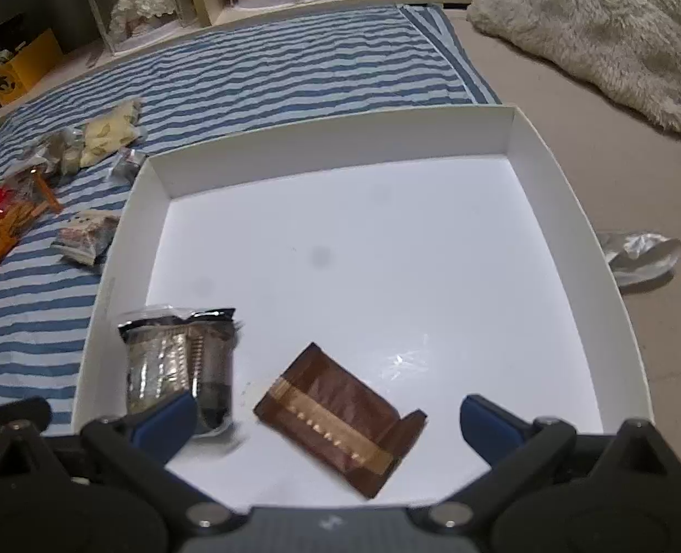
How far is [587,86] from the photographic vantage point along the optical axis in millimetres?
411

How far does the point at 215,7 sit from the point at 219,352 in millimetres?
581

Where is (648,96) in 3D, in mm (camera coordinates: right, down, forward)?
(363, -219, 344)

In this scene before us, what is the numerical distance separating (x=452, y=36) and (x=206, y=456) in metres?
0.534

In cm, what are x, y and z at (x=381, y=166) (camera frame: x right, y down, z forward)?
(3.5, -9.4, 33.8)

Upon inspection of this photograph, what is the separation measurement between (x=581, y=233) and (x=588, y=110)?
26.5cm

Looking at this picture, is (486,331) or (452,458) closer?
(452,458)

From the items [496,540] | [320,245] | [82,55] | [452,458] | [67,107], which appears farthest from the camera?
[82,55]

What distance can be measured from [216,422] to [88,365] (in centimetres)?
9.3

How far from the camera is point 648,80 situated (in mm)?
334

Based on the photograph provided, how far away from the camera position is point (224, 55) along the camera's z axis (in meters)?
0.475

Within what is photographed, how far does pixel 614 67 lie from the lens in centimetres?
35.4

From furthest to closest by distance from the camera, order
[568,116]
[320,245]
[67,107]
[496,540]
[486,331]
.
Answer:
[67,107], [568,116], [320,245], [486,331], [496,540]

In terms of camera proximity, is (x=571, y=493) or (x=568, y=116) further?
(x=568, y=116)

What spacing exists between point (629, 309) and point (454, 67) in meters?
0.312

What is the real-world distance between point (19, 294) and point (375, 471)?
35.7 centimetres

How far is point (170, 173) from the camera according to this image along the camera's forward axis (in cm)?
33.2

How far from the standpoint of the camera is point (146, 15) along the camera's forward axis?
51.5 cm

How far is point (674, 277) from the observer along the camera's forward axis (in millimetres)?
264

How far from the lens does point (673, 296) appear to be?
0.254 metres

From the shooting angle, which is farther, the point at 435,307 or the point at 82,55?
the point at 82,55

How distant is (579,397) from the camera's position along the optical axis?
0.214 meters

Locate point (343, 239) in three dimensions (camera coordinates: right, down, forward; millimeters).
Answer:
(2, -27, 300)
